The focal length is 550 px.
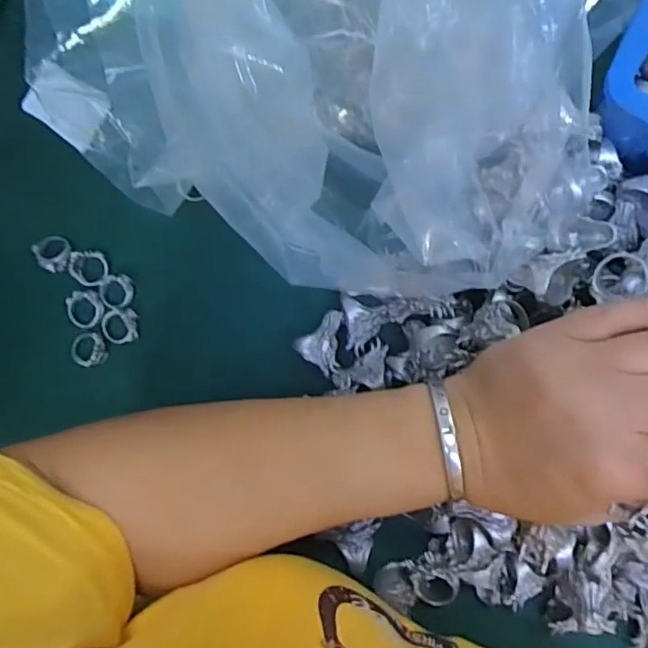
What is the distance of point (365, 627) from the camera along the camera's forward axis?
246 millimetres

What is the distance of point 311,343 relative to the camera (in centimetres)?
33.0

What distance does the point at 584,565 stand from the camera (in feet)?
0.93

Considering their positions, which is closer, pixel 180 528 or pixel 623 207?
pixel 180 528

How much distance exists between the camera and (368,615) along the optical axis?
255mm

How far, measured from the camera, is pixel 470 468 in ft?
0.78

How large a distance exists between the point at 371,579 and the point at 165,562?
0.472 feet

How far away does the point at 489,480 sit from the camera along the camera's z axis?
0.23 meters

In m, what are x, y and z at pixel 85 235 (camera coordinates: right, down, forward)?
(-0.154, -0.060, 0.374)

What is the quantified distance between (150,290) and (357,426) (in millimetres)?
182

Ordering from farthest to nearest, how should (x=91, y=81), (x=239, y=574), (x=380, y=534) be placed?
1. (x=380, y=534)
2. (x=91, y=81)
3. (x=239, y=574)

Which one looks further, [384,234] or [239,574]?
[384,234]

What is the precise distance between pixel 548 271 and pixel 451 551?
0.548 feet

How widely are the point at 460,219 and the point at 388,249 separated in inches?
1.70

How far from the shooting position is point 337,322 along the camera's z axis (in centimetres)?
33.9

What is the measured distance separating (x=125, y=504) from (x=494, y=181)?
0.24m

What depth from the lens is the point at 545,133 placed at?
28.7cm

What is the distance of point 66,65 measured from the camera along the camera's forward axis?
0.28 m

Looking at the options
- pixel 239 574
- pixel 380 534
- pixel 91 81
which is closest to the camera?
pixel 239 574

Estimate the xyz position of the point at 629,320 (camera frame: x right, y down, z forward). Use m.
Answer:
(0.126, -0.002, 0.217)

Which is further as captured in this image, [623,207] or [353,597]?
[623,207]

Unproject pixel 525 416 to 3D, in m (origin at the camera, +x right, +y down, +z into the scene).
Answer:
(0.084, 0.037, 0.222)

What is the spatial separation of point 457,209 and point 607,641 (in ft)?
0.89
